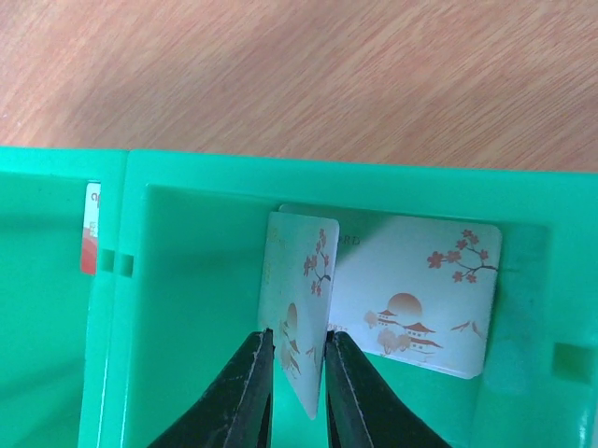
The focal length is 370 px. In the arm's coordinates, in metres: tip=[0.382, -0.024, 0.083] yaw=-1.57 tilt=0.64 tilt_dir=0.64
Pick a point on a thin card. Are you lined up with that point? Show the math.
Thin card: at (416, 277)
Going straight down, the gripper lands at: (354, 312)
Gap right in the picture: about 0.023 m
Gap up in the picture: about 0.015 m
Picture right, in the arm's axes = (cos(yaw), sin(yaw)) = (cos(-1.57), sin(-1.57)) = (0.001, -1.000)
Picture up, in the arm's axes = (-sin(yaw), cos(yaw)) = (1.000, 0.001)
Move = gap right * picture right + gap up * picture up = 0.023 * (0.001, -1.000) + 0.015 * (1.000, 0.001) = (0.015, -0.023) m
New position = tip + move = (0.382, -0.024) + (0.015, -0.023) = (0.397, -0.047) m
Length of the move = sqrt(0.015^2 + (-0.023)^2) = 0.027 m
Lined up (within 0.02 m)? 0.027 >= 0.02, so no
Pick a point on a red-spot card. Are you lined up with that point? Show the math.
Red-spot card: at (86, 270)
Going straight down, the gripper lands at: (354, 312)
Gap right in the picture: about -0.165 m
Gap up in the picture: about 0.010 m
Picture right, in the arm's axes = (cos(yaw), sin(yaw)) = (cos(-1.57), sin(-1.57)) = (0.001, -1.000)
Picture up, in the arm's axes = (-sin(yaw), cos(yaw)) = (1.000, 0.001)
Move = gap right * picture right + gap up * picture up = -0.165 * (0.001, -1.000) + 0.010 * (1.000, 0.001) = (0.010, 0.165) m
New position = tip + move = (0.382, -0.024) + (0.010, 0.165) = (0.392, 0.141) m
Length of the move = sqrt(0.010^2 + 0.165^2) = 0.165 m
Lined up (within 0.02 m)? 0.165 >= 0.02, so no
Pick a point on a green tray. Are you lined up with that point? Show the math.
Green tray: at (169, 303)
Going straight down, the gripper lands at: (354, 312)
Gap right in the picture: about -0.048 m
Gap up in the picture: about 0.008 m
Picture right, in the arm's axes = (cos(yaw), sin(yaw)) = (cos(-1.57), sin(-1.57)) = (0.001, -1.000)
Picture up, in the arm's axes = (-sin(yaw), cos(yaw)) = (1.000, 0.001)
Move = gap right * picture right + gap up * picture up = -0.048 * (0.001, -1.000) + 0.008 * (1.000, 0.001) = (0.008, 0.048) m
New position = tip + move = (0.382, -0.024) + (0.008, 0.048) = (0.390, 0.024) m
Length of the move = sqrt(0.008^2 + 0.048^2) = 0.049 m
Lined up (within 0.02 m)? 0.049 >= 0.02, so no
